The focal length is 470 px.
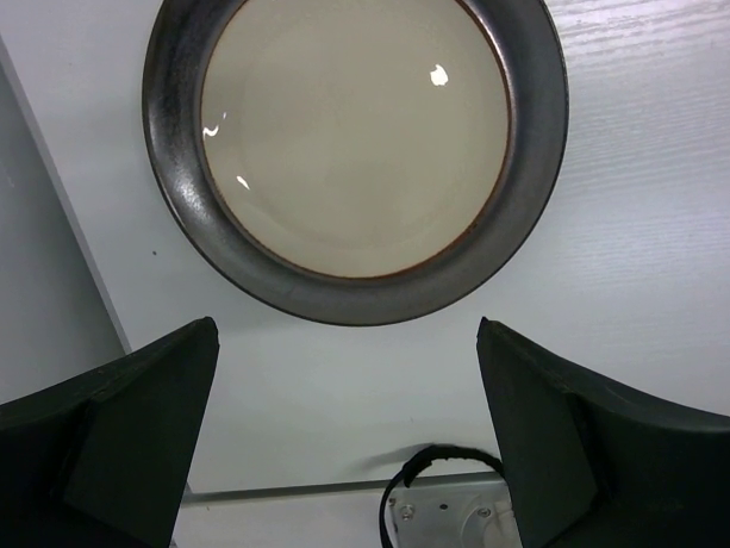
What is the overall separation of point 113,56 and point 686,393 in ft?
1.395

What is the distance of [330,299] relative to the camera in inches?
11.27

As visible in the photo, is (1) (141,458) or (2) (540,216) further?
(2) (540,216)

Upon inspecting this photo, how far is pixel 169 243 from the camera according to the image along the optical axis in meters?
0.304

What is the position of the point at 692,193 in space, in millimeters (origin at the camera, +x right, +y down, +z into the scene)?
(191, -47, 268)

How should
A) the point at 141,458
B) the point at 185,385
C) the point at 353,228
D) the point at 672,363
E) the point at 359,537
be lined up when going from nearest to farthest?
the point at 141,458, the point at 185,385, the point at 353,228, the point at 672,363, the point at 359,537

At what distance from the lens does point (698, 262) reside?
28.4 cm

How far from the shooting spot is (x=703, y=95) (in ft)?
0.814

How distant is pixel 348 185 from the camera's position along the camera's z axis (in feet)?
0.917

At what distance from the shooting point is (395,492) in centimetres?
36.5

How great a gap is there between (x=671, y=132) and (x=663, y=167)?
0.063 feet

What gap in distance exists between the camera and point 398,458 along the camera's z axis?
0.364 metres

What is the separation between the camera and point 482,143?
0.264 meters

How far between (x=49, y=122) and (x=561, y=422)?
12.65 inches

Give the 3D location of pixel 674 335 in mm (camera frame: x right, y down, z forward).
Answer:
(205, 40, 305)

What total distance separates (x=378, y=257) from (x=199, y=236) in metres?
0.106

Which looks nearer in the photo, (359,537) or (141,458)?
(141,458)

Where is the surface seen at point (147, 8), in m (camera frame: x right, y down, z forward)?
(-0.118, -0.144, 0.251)

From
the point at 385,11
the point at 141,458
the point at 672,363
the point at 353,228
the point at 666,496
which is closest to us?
the point at 666,496

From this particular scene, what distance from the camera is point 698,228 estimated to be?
0.906 feet

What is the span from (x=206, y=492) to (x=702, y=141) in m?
0.435

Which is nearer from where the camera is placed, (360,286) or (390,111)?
(390,111)

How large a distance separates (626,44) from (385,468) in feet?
1.071
